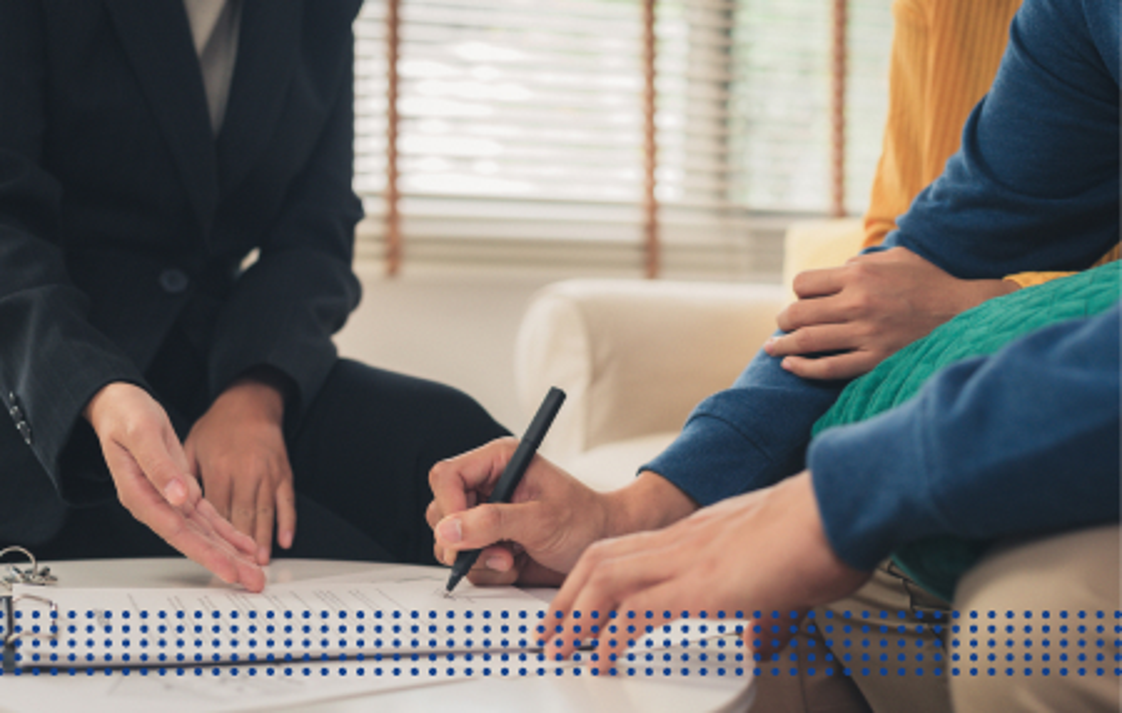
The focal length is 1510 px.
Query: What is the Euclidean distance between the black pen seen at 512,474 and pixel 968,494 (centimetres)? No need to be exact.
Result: 32 cm
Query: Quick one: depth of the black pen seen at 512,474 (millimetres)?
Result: 952 mm
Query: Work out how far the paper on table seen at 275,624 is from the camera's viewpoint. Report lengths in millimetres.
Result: 842 mm
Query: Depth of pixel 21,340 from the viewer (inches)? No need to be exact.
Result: 42 in
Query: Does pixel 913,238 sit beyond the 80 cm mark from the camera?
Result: Yes
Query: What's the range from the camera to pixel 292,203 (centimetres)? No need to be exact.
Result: 134 cm
